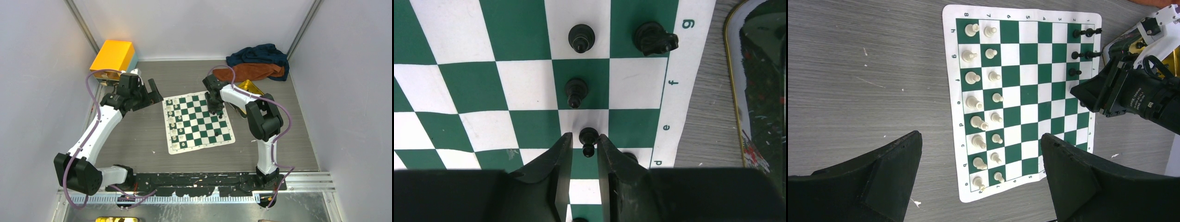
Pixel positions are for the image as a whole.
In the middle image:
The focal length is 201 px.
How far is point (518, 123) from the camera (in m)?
0.154
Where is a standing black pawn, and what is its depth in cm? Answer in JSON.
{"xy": [587, 139], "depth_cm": 15.0}
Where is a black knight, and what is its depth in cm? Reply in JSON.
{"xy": [653, 38], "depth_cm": 10.3}
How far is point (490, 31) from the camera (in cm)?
12.0
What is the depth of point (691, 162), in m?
0.173
